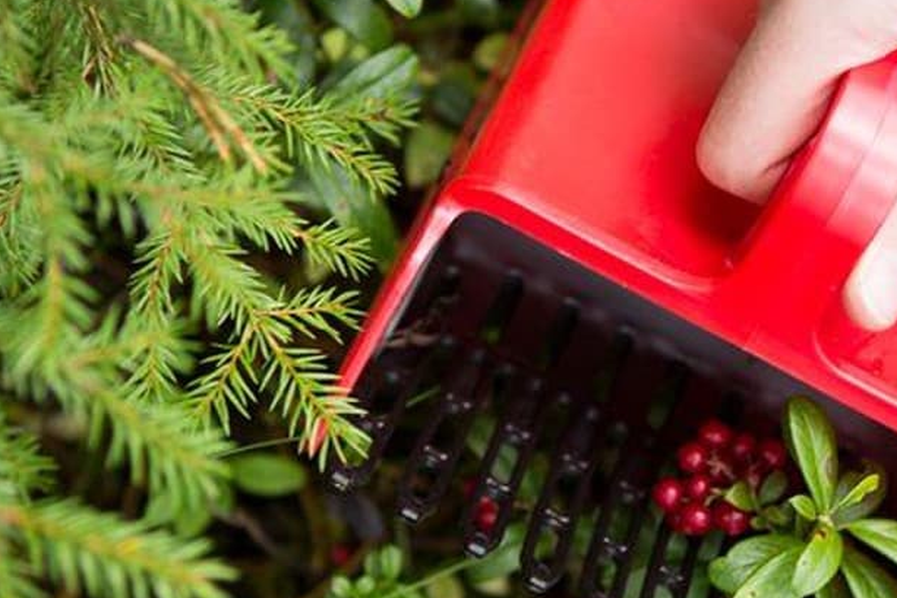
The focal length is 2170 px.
Do you know how wide the comb tooth at (569,474) is? Report lengths in mm. Answer in JSON. Answer: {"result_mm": 10}
I want to know how far the comb tooth at (569,474) is from the black comb teeth of picker at (593,446). Report lengths in mm. Answer in JSON. Answer: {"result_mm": 11}
